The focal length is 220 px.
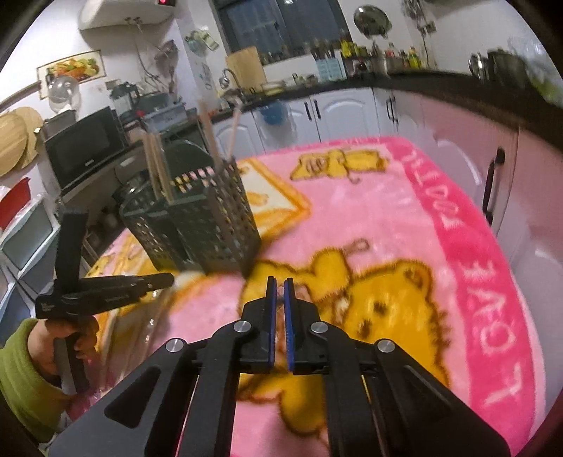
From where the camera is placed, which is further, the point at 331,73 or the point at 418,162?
the point at 331,73

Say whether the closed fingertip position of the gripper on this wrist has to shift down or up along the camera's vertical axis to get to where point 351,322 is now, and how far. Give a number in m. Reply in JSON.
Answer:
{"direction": "down", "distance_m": 0.042}

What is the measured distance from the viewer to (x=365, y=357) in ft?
0.22

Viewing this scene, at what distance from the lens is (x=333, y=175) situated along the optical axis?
396 mm

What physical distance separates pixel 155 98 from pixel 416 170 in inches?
66.09

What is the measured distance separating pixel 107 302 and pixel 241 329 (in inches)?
6.26

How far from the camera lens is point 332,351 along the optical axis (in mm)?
67

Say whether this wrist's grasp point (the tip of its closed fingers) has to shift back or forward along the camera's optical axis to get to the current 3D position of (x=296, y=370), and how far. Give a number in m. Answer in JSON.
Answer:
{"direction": "back", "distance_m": 0.062}

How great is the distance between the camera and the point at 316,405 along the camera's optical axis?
0.12 meters

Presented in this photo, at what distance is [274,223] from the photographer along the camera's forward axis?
0.32m

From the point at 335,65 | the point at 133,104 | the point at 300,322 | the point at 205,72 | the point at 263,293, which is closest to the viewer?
the point at 300,322

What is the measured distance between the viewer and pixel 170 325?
0.21m

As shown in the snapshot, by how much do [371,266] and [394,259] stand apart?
0.088ft

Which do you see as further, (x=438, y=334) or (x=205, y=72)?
(x=205, y=72)

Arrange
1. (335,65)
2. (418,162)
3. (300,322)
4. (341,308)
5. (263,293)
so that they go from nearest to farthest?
1. (300,322)
2. (341,308)
3. (263,293)
4. (418,162)
5. (335,65)

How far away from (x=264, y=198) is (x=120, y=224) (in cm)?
107.4

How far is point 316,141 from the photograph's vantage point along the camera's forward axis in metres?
1.35

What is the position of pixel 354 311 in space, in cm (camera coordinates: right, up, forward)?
(6.6, -7.1, 17.4)

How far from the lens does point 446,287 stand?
15.3 centimetres

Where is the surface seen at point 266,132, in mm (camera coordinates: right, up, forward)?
(-88, 686, 1391)

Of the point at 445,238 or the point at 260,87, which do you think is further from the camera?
the point at 260,87

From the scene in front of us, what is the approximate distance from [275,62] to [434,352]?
82.59 inches

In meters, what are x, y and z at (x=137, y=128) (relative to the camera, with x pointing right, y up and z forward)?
(-0.816, 0.586, 0.936)

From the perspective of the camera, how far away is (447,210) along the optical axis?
0.740 ft

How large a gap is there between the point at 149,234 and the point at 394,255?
307 mm

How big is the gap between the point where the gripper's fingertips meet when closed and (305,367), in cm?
6.4

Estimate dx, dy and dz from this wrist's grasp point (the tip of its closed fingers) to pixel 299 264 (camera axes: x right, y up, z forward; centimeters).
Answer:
(2.1, -0.1, 11.0)
